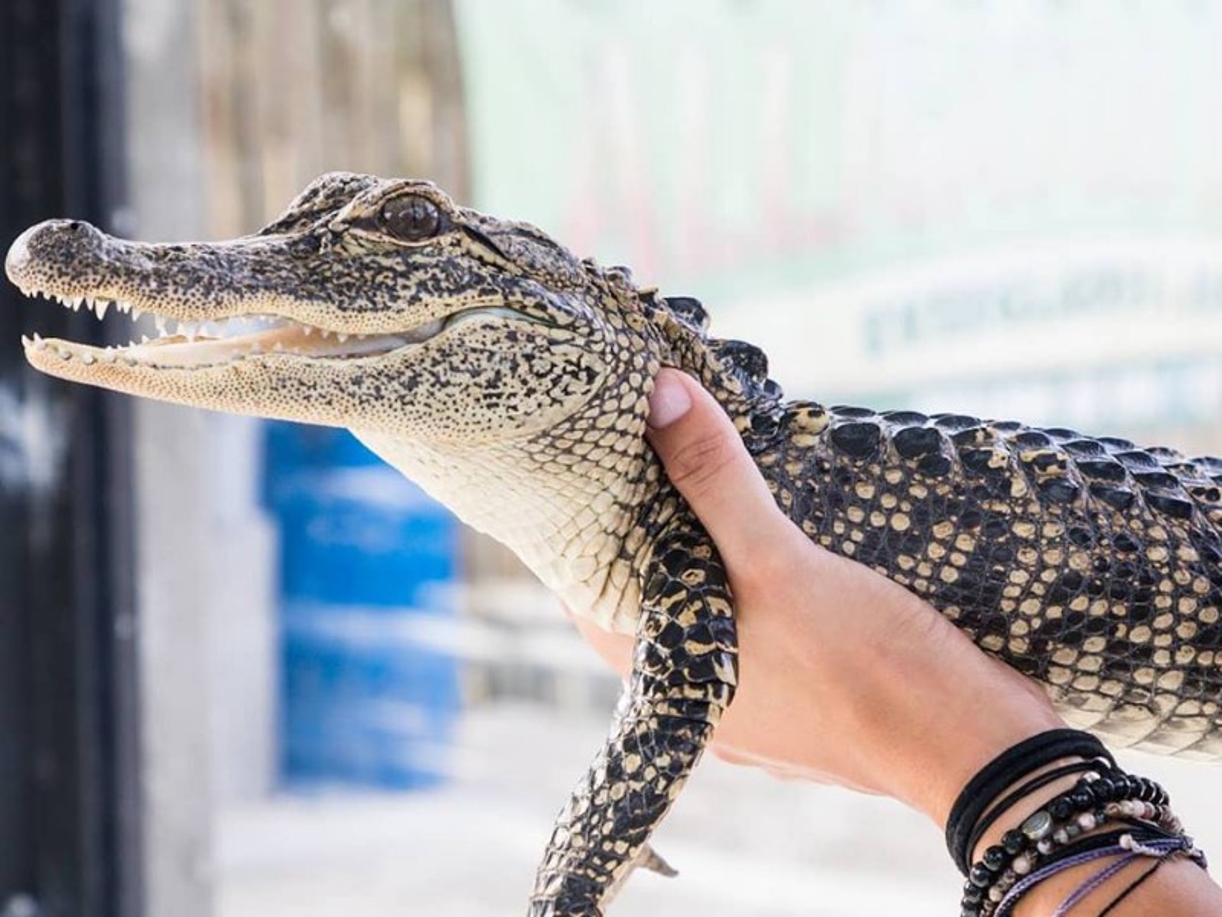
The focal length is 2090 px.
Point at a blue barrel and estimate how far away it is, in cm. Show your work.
Location: (361, 616)
Endpoints: (333, 430), (385, 787)
Apparent span = sqrt((385 - 333)**2 + (787 - 430)**2) = 361 px
Real span ~ 75.0 cm
Distance from the camera = focal length * real span / apparent span = 2090 * 75.0 / 361 = 434.2 cm
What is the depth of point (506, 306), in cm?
179.7
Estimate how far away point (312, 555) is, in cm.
431.9
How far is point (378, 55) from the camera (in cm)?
343.4
